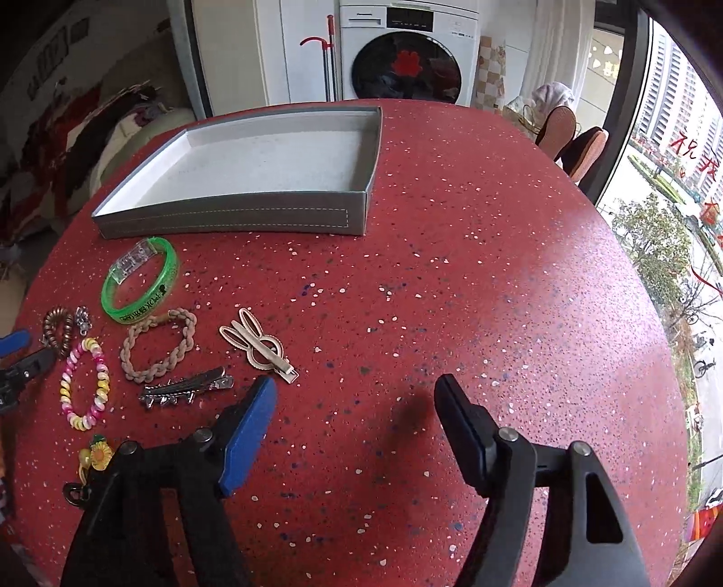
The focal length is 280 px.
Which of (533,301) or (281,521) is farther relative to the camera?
(533,301)

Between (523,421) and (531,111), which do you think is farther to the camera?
(531,111)

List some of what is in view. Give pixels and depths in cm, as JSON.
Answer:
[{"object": "silver spiked hair clip", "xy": [185, 389], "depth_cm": 11.9}, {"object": "beige rabbit-shaped clip", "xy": [258, 346], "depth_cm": 13.8}, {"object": "tray", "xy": [235, 217], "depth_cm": 17.8}]

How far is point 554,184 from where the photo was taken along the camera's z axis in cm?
24.4

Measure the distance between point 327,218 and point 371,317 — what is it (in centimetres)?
7.3

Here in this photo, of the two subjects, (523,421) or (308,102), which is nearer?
(523,421)

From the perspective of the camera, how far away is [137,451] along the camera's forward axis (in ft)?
0.189

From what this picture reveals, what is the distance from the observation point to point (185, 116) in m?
0.799

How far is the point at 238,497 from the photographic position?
0.320ft

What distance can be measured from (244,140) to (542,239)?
361 mm

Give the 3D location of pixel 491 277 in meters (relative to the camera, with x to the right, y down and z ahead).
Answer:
(0.089, -0.020, 0.164)

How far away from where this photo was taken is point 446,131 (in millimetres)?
311

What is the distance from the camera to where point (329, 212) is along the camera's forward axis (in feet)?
0.554

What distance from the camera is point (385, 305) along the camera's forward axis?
6.08 inches

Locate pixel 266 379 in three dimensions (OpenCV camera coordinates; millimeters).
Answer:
(-35, 29, 105)

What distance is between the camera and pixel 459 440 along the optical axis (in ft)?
0.270

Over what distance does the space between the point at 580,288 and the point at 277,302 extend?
0.216 metres

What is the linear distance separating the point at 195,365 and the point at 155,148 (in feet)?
1.635
